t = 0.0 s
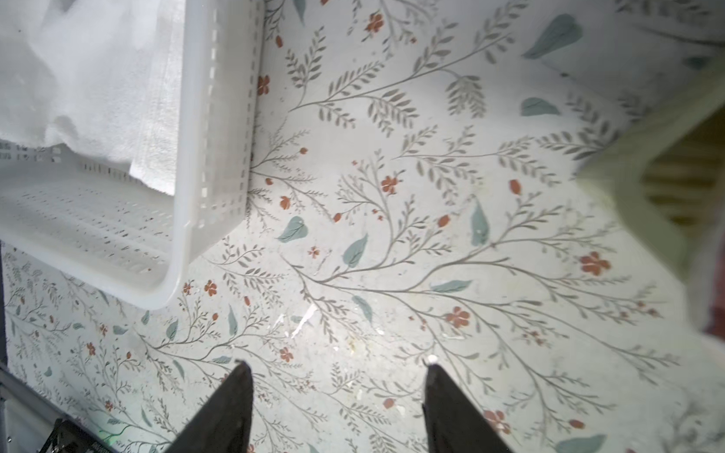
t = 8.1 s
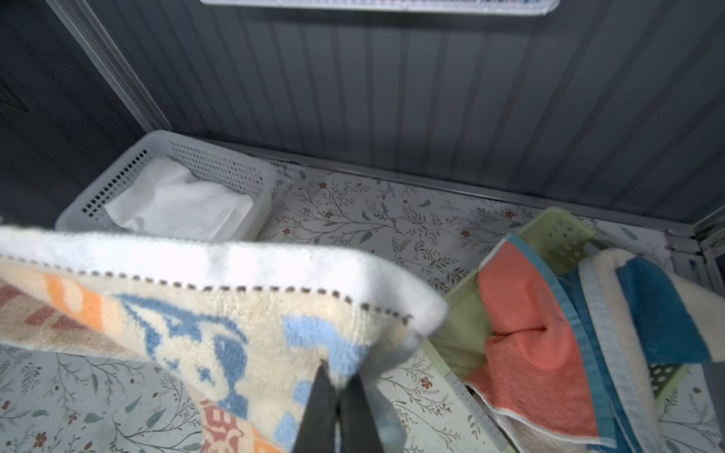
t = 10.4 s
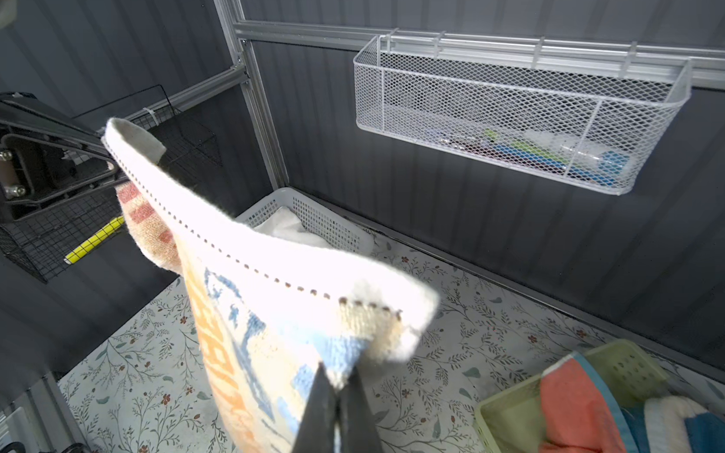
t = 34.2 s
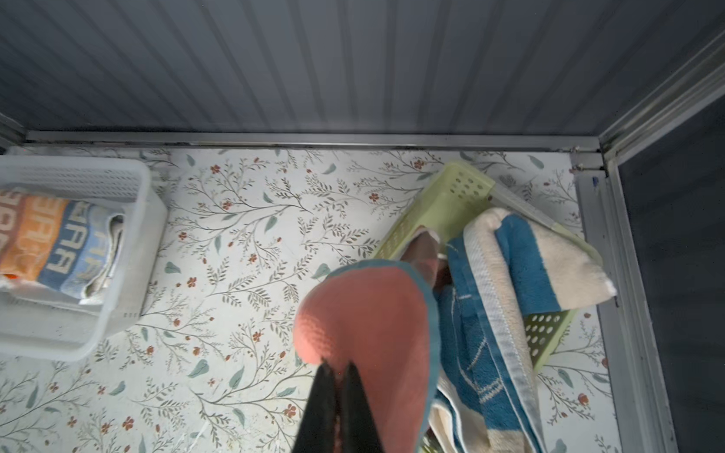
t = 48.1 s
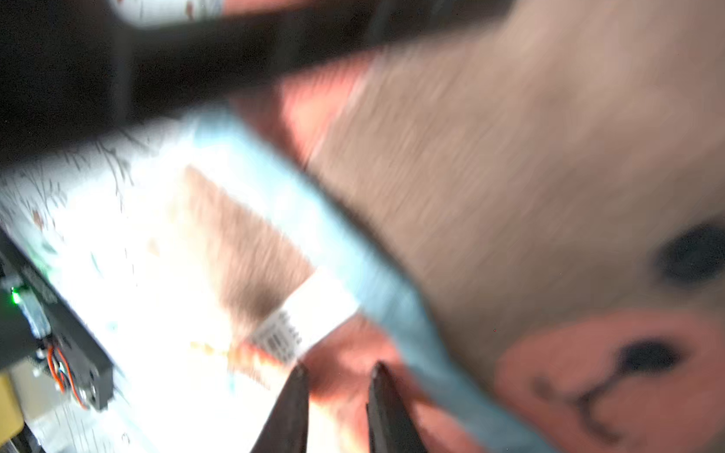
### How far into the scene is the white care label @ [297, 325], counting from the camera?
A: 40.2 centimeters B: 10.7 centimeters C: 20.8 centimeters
B

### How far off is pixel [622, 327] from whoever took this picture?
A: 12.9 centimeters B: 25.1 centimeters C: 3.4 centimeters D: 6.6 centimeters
D

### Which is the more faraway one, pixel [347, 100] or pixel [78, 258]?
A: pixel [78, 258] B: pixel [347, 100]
A

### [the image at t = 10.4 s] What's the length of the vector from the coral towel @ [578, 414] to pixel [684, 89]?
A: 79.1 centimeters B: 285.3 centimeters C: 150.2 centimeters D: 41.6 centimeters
D

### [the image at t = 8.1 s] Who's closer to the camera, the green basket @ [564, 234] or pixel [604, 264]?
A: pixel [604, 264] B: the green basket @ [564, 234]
A

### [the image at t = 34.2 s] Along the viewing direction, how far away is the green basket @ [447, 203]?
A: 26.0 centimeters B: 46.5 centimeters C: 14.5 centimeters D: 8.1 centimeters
B

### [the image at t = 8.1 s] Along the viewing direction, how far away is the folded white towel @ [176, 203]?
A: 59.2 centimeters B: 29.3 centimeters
A

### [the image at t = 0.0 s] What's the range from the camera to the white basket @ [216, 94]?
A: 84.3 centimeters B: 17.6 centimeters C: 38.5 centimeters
B

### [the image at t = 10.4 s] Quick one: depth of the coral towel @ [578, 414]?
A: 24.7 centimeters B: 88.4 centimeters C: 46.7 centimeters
C

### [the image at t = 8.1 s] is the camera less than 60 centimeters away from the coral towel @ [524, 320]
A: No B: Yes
B

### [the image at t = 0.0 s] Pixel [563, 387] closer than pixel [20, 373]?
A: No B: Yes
B

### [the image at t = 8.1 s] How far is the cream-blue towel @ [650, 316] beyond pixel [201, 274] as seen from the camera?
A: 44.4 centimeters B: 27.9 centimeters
B

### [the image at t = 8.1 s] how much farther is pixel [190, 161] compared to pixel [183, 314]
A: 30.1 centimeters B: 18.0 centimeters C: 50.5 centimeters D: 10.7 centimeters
C

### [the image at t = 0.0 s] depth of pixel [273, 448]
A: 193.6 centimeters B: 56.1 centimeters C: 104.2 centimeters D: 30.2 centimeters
D

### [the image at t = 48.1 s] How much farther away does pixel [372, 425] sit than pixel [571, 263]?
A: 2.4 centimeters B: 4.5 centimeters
A

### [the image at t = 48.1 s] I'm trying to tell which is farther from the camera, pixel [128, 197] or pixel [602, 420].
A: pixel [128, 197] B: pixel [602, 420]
A

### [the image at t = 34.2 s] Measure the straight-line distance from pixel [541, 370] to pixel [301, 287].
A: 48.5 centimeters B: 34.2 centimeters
B

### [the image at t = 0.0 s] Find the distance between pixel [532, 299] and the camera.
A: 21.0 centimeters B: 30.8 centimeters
A

